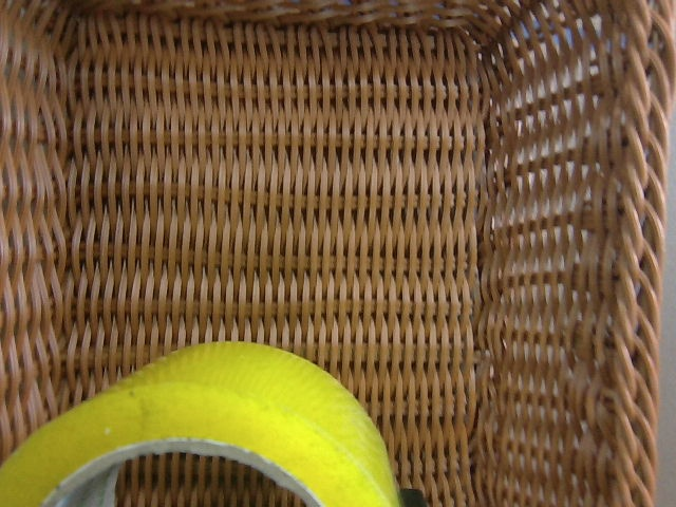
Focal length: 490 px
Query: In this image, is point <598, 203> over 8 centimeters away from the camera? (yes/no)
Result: yes
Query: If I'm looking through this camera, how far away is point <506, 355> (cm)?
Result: ~20.1 centimeters
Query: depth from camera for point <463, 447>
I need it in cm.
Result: ~21.2 centimeters
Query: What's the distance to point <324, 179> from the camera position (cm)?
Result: ~20.7 centimeters
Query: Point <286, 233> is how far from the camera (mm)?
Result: ~207 millimeters
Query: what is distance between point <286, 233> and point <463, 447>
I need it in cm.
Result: ~11.9 centimeters
